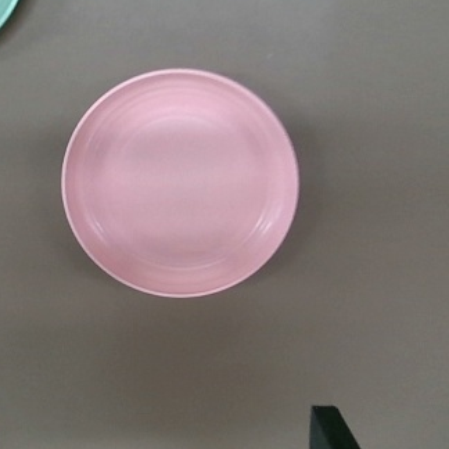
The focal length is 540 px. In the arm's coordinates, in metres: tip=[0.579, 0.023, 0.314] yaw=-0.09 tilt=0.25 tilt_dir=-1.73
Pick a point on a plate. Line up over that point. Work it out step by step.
Plate: at (179, 182)
Where the gripper would land: (180, 162)
Offset right in the picture ≈ -0.002 m
Offset up in the picture ≈ -0.017 m
Picture right, in the arm's axes = (cos(yaw), sin(yaw)) = (cos(-0.09), sin(-0.09)) = (0.996, -0.090)
Picture up, in the arm's axes = (-sin(yaw), cos(yaw)) = (0.090, 0.996)
Move = offset right * picture right + offset up * picture up = -0.002 * (0.996, -0.090) + (-0.017) * (0.090, 0.996) = (-0.004, -0.017) m
Target = tip + move = (0.579, 0.023) + (-0.004, -0.017) = (0.575, 0.006) m
Length of the move = sqrt((-0.004)^2 + (-0.017)^2) = 0.017 m
Lined up before moving (within 0.02 m)? 0.017 < 0.02, so yes
